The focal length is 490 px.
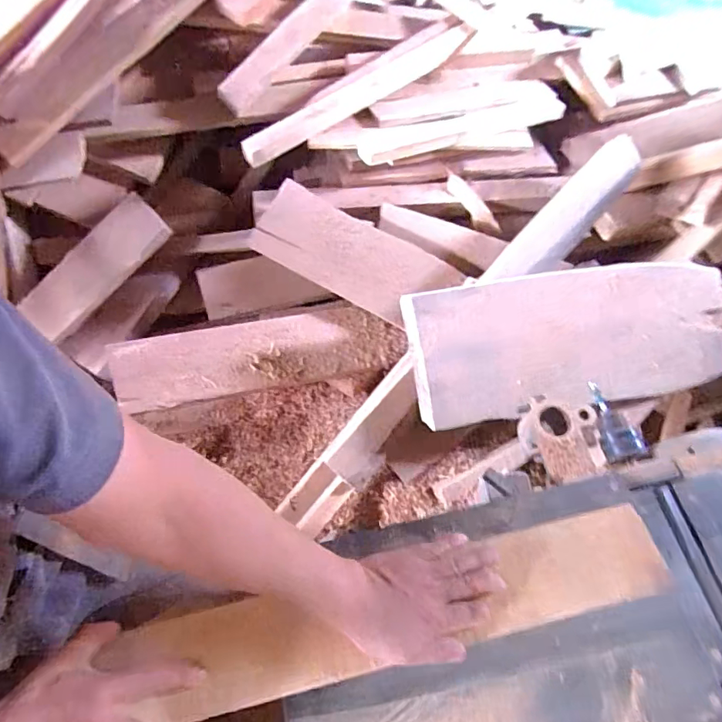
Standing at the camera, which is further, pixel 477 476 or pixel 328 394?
pixel 328 394

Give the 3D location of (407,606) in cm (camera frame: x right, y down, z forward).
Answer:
(4.6, 24.4, 48.5)

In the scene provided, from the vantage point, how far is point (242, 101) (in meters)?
1.264

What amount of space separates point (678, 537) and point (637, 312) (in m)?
0.691

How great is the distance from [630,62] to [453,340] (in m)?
1.084

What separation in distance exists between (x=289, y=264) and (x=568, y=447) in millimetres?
789

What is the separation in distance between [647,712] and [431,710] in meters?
0.231

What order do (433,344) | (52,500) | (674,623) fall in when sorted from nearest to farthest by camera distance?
(52,500), (674,623), (433,344)

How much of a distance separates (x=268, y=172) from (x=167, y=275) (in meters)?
0.444

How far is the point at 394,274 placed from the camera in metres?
1.244

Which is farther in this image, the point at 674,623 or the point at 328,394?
the point at 328,394

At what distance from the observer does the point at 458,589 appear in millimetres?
513

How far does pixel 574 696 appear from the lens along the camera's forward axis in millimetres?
527

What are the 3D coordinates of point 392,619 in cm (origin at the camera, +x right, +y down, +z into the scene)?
(3.0, 25.1, 47.3)

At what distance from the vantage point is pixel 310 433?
135.8cm

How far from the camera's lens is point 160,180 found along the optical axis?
137.2 centimetres

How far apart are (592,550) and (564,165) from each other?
1.230 metres

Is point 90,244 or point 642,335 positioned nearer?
point 642,335

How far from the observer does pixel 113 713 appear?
43.1cm

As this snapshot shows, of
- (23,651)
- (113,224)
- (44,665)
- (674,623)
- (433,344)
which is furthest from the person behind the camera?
(113,224)

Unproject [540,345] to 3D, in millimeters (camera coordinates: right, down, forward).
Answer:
(403, -34, 1110)

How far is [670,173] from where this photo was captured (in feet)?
4.543

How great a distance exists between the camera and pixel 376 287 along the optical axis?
1257 mm
